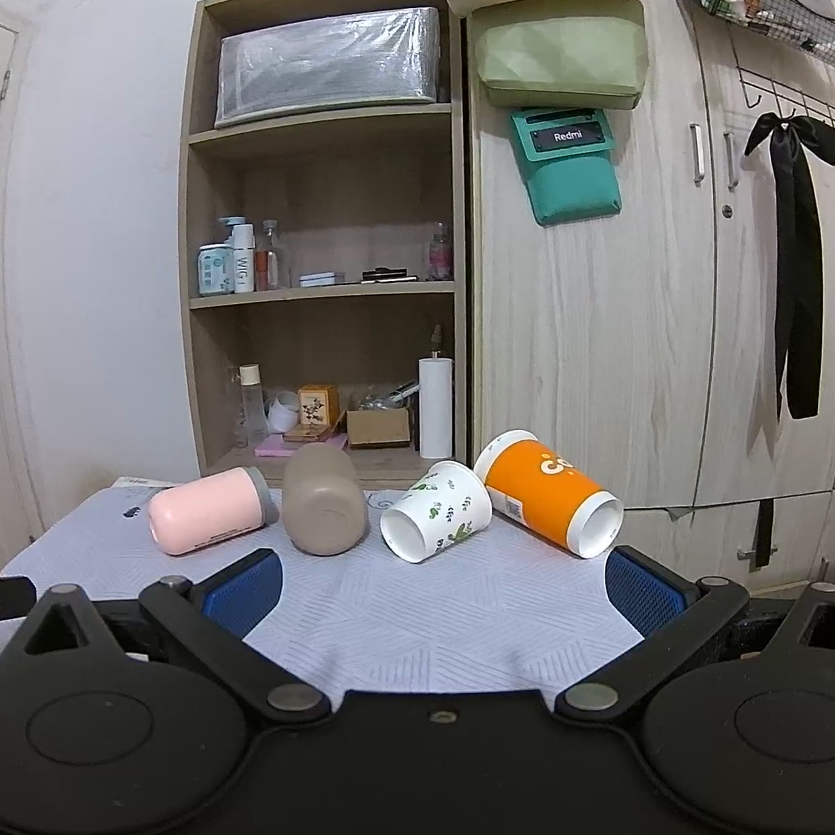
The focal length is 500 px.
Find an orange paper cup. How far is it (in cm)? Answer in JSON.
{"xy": [548, 501], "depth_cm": 43.3}
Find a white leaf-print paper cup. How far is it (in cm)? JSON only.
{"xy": [435, 511], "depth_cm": 41.2}
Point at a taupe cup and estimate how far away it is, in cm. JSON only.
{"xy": [323, 505], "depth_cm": 40.8}
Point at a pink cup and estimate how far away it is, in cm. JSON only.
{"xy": [212, 518], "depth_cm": 42.1}
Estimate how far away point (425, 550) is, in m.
0.406
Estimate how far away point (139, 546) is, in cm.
41.8
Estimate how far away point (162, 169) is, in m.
1.004
